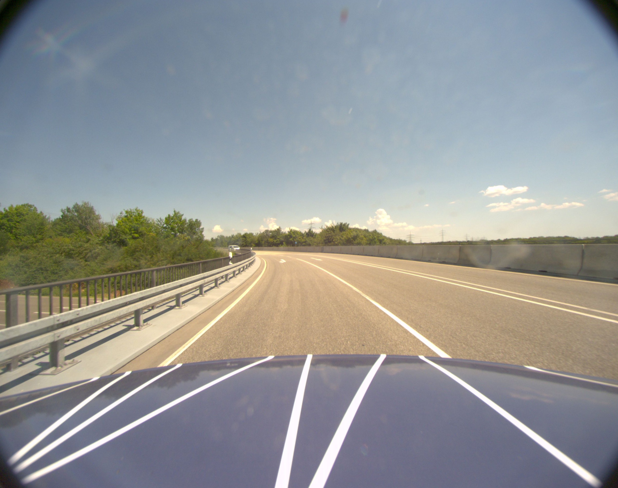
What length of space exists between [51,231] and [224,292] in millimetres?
71893

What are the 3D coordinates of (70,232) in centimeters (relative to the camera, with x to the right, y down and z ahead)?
(-6286, -370, 5688)

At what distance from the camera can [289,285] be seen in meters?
9.43

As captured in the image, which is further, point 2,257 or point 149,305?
point 2,257

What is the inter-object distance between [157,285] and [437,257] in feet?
52.6

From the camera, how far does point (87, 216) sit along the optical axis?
193 feet

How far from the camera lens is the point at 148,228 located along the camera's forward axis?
51977 millimetres

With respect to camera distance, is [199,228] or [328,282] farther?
[199,228]

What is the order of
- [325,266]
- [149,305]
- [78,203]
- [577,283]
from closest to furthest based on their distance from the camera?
[149,305]
[577,283]
[325,266]
[78,203]

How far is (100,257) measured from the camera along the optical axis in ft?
136

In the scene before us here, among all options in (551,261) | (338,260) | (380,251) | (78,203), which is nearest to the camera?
(551,261)

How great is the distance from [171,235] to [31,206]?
50157 millimetres

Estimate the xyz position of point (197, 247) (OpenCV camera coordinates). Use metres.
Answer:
(-23.83, 0.32, 45.75)

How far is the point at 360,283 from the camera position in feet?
30.3

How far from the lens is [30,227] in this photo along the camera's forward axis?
47737 mm

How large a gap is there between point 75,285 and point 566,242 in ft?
192

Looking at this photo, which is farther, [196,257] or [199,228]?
[199,228]

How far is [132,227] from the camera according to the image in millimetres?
49524

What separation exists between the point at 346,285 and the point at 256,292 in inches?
141

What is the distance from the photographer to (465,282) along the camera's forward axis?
844 centimetres

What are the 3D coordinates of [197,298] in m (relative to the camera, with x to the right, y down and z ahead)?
(-3.42, 1.60, 6.61)

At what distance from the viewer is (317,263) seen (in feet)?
63.5

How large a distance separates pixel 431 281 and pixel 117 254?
183 ft
